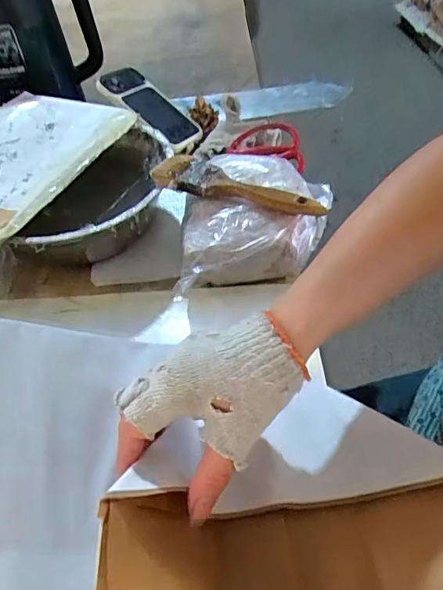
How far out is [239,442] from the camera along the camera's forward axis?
10.51 inches

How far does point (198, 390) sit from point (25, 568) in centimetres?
14.9

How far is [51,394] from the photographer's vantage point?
33.7 cm

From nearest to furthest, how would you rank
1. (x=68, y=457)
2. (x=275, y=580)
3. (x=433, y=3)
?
(x=275, y=580) < (x=68, y=457) < (x=433, y=3)

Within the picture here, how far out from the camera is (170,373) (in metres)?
0.276

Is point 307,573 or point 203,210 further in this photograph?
point 203,210

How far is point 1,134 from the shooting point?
539mm

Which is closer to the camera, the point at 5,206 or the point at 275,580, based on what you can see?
the point at 275,580

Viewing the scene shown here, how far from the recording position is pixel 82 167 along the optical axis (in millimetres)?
498

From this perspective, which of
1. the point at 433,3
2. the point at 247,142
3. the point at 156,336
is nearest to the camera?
the point at 156,336

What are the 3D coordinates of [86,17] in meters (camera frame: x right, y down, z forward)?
(-0.187, -0.385, 0.638)

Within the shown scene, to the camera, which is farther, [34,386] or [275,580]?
[34,386]

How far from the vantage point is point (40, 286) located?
0.502m

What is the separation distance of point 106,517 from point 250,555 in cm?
10.6

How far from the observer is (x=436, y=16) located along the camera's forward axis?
229.2cm

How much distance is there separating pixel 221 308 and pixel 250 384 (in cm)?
18.9

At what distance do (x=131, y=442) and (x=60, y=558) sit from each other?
0.277 feet

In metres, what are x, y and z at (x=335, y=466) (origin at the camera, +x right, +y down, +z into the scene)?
(0.082, 0.123, 0.329)

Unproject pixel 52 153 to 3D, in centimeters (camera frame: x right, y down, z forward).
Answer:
(-18.8, -15.7, 51.0)

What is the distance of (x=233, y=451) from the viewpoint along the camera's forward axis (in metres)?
0.267

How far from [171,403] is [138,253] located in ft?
0.923

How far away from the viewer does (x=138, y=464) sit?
0.921 feet

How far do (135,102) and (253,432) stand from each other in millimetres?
488
